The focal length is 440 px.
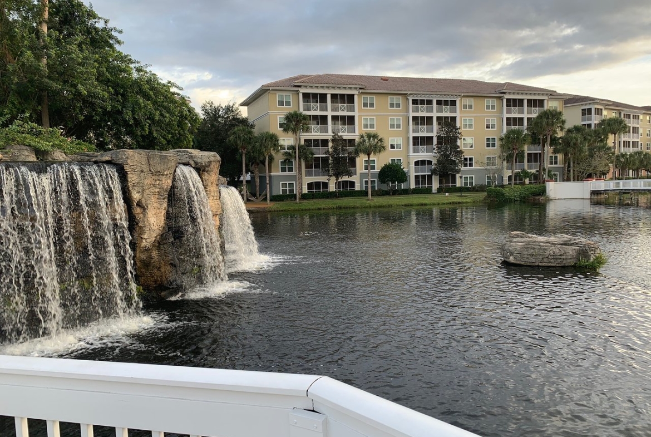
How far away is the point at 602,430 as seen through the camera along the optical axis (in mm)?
6219

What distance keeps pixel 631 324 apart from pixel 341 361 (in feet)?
22.2

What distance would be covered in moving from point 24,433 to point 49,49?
21.9 meters

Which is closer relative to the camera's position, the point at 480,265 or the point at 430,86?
the point at 480,265

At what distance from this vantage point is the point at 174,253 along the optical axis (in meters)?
13.9

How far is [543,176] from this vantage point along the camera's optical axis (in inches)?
2680

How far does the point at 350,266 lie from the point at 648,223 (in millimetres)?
21801

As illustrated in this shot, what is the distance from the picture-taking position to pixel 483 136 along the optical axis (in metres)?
67.6

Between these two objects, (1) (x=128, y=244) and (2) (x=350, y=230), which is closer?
(1) (x=128, y=244)

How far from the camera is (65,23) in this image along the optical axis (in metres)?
24.6

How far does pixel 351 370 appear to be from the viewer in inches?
317

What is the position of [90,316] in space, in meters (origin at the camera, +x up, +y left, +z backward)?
(-2.45, 5.87, -11.05)

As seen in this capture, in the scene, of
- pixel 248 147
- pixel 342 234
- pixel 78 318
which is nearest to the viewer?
pixel 78 318

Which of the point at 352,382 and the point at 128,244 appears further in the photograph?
the point at 128,244

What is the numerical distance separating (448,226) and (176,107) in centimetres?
1945

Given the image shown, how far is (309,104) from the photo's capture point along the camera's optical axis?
2275 inches

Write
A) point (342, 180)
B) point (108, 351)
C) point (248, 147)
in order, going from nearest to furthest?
point (108, 351) → point (248, 147) → point (342, 180)

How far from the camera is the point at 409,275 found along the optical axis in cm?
1513

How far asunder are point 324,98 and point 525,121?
106ft

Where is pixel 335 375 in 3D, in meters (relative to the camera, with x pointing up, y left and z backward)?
(-2.77, -0.18, -7.82)

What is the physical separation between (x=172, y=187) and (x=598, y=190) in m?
52.8

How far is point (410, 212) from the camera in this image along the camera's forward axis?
134 ft

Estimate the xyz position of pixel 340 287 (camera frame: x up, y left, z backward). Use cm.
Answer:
(-215, -46, -1380)
